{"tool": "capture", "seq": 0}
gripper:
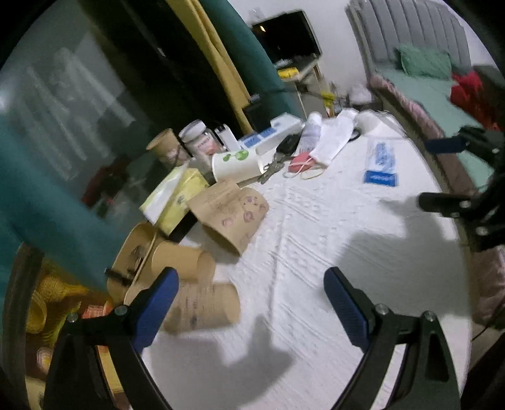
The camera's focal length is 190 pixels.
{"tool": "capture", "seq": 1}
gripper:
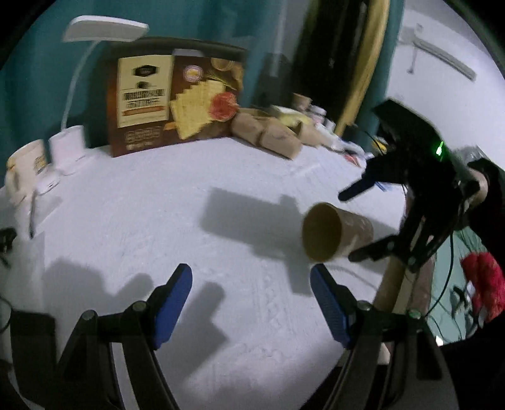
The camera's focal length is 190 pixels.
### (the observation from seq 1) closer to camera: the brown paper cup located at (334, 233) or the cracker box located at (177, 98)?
The brown paper cup

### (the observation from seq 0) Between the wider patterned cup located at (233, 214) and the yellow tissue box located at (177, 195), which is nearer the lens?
The wider patterned cup

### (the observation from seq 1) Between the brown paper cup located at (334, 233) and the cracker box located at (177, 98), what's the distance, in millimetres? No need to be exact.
Approximately 397 millimeters

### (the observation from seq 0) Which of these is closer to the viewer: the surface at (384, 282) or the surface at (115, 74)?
The surface at (384, 282)

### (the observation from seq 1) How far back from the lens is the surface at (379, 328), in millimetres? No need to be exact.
Approximately 54 millimeters

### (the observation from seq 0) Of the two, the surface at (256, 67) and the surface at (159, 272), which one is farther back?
The surface at (256, 67)

